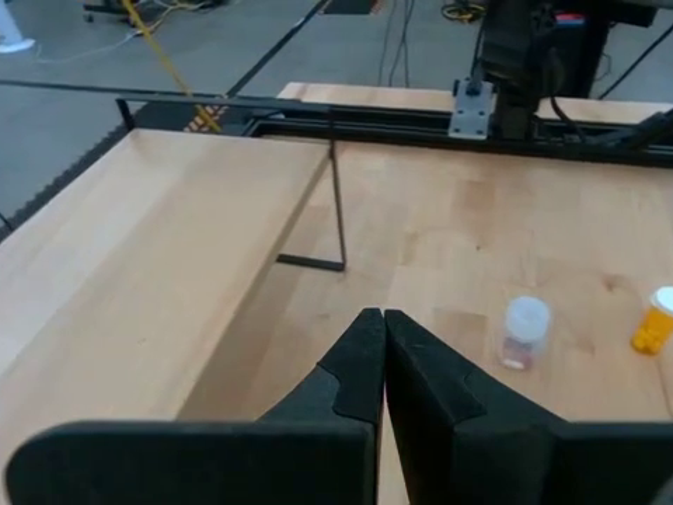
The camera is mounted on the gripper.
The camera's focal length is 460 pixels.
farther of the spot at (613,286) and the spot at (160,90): The spot at (160,90)
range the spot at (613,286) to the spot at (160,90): 9.7 feet
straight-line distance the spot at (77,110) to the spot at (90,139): 1.4 feet
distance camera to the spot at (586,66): 5.2 feet
